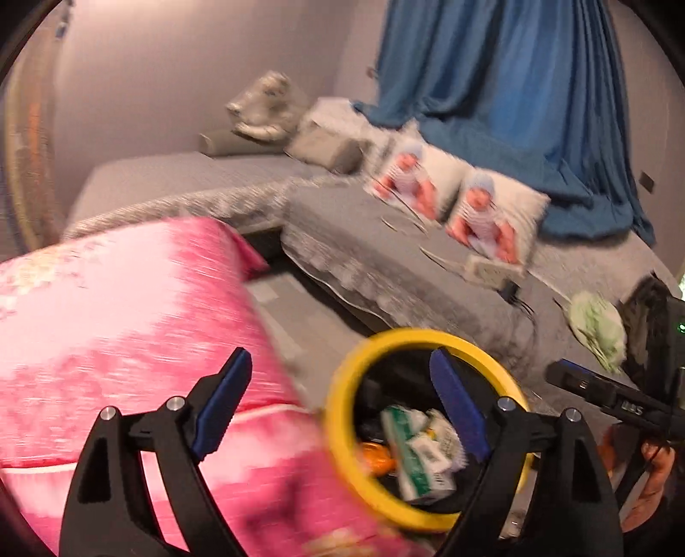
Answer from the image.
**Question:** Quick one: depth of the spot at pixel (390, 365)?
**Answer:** It's 33.6 cm away.

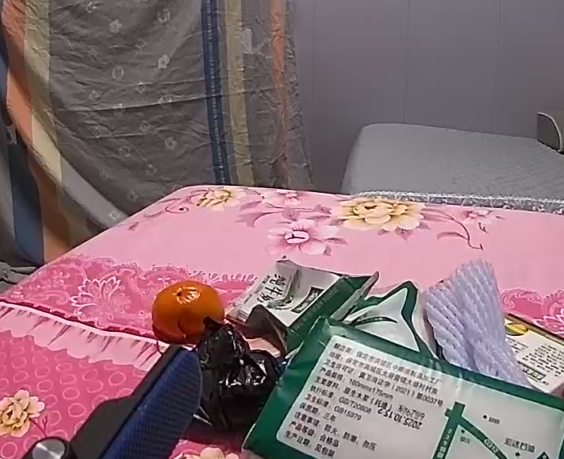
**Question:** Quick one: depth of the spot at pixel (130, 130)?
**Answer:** It's 163.2 cm away.

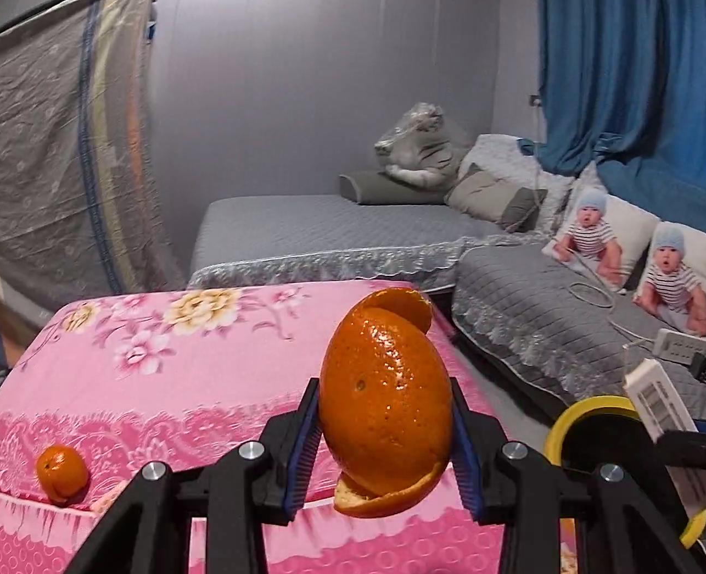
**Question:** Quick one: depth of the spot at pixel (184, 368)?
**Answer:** It's 38.1 cm away.

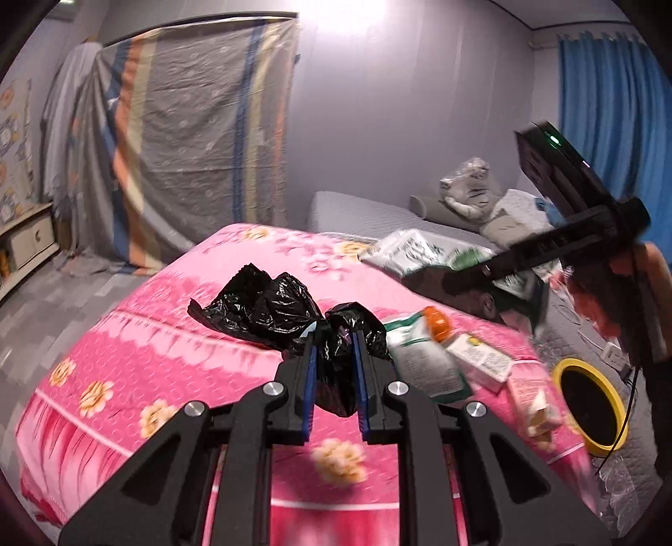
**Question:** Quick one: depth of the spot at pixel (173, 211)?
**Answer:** It's 129.1 cm away.

